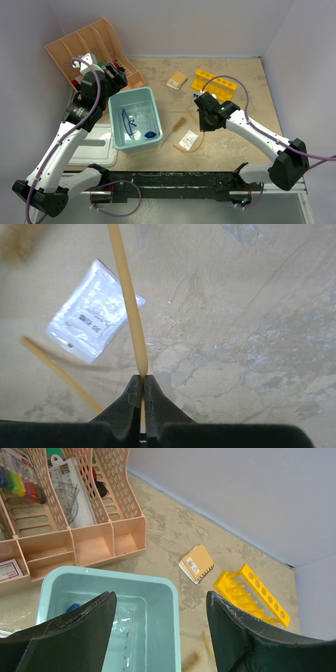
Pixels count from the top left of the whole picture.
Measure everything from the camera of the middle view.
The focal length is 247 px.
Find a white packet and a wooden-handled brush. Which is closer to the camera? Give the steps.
White packet: pixel (93, 320), depth ≈ 24.7 cm
Wooden-handled brush: pixel (17, 239), depth ≈ 21.1 cm
Depths: 21.1 < 24.7
Answer: wooden-handled brush
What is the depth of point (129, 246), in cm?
21.6
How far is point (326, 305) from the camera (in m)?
0.233
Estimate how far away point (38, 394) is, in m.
0.299
